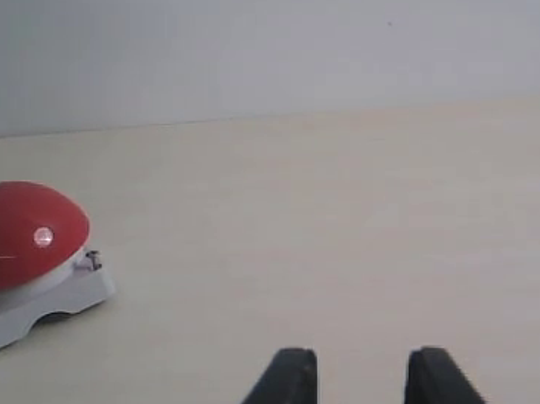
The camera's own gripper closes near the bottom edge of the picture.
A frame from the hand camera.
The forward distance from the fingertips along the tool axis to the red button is 28 centimetres.
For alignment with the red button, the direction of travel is left.
